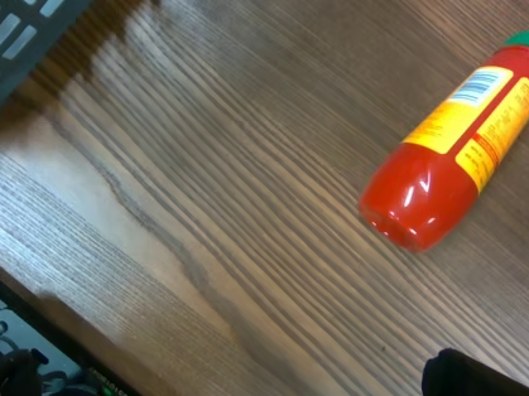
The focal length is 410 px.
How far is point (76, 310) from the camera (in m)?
0.329
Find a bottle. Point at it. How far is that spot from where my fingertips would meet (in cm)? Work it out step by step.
Where the fingertips would meet: pixel (234, 373), depth ~ 9.5 cm
Bottle: pixel (432, 177), depth ~ 25.0 cm
Forward = object depth - fingertip depth = 25.0 - 9.5 = 15.5 cm
Right of the fingertips ~ 12.0 cm
Down from the fingertips ~ -6.5 cm
Straight-line distance = sqrt(forward**2 + right**2 + down**2) = sqrt(15.5**2 + 12.0**2 + (-6.5)**2) = 20.7 cm
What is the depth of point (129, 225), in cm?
31.9
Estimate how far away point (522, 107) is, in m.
0.253
